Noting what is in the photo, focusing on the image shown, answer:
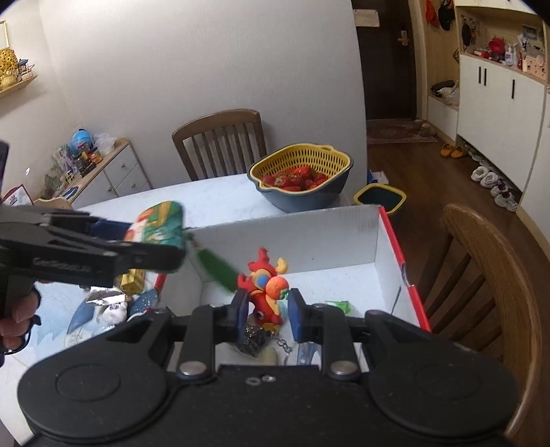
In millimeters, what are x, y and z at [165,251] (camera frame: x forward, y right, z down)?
(161, -69, 11)

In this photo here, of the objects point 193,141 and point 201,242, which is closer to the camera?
point 201,242

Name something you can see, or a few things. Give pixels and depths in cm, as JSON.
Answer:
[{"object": "red box", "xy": [392, 239], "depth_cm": 26.0}, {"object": "strawberry basket", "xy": [302, 179], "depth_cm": 49.0}]

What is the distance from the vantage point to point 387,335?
7.0cm

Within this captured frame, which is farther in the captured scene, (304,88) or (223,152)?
(223,152)

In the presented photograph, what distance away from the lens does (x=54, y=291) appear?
47.5 centimetres

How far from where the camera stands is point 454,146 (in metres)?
1.907

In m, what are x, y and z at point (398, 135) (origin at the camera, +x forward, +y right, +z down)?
(2.268, 1.335, -1.029)

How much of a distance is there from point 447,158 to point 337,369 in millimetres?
2533

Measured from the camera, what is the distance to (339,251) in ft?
1.160

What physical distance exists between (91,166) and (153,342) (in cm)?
136.6

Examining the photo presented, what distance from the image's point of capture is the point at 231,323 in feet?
0.304

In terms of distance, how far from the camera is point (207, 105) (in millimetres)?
1147

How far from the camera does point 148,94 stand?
3.566 ft

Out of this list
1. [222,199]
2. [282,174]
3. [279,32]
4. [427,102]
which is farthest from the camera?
[427,102]

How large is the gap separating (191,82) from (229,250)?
1097mm

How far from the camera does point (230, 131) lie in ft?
3.960

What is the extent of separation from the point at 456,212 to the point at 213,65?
1.165 m
